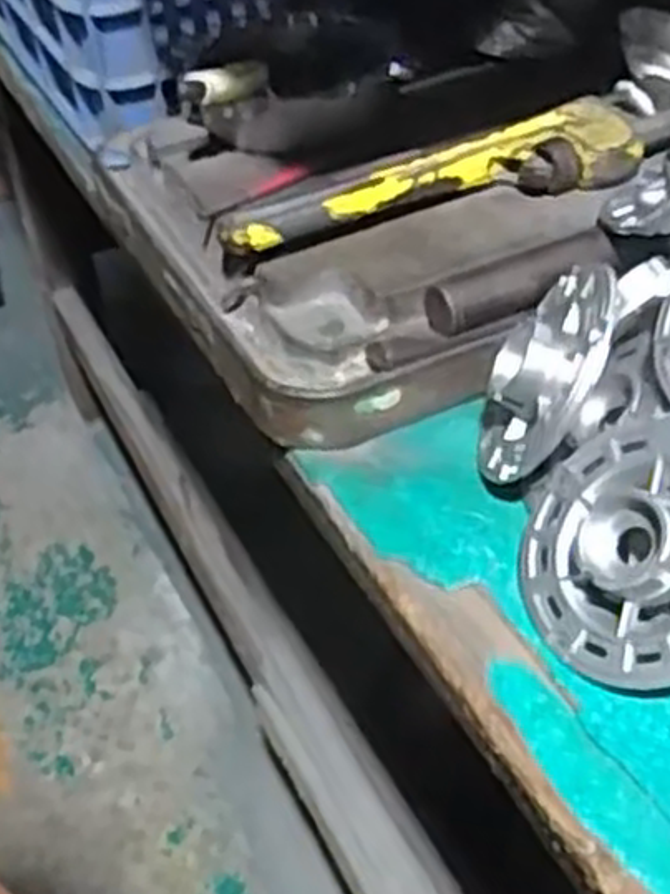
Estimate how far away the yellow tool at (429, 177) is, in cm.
63.7
